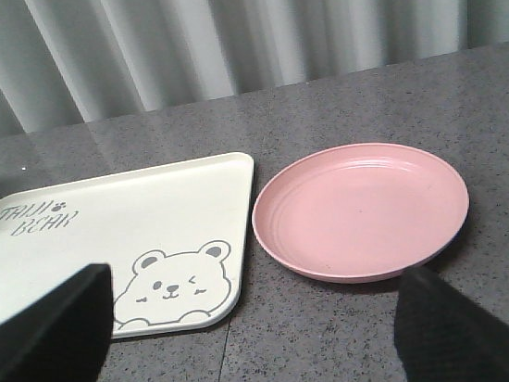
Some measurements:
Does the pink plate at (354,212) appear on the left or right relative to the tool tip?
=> right
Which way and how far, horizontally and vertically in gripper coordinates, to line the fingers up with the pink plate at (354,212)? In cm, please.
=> 9.6 cm to the right, 11.6 cm down
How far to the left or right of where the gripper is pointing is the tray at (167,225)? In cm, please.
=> 9.7 cm to the left
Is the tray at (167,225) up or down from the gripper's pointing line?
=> down
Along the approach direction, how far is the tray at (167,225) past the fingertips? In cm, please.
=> about 35.6 cm
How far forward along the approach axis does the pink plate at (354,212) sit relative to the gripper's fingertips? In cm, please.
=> about 30.5 cm
